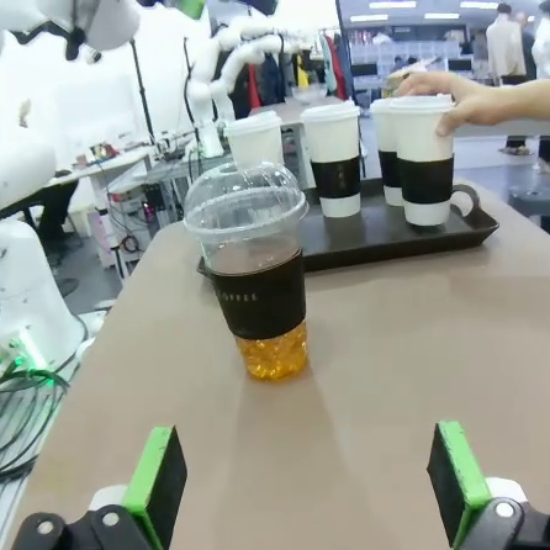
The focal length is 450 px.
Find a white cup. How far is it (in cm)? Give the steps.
Location: (332, 123)
Edges: (312, 164), (359, 157)
Size in the image = sqrt((359 - 312)^2 + (164 - 157)^2) = 48 px
Actual size: about 7.0 cm
Depth = focal length * actual size / size in the image = 450 * 7.0 / 48 = 65.6 cm
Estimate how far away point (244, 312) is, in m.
0.332
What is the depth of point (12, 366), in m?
0.637
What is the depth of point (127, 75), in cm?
216.1
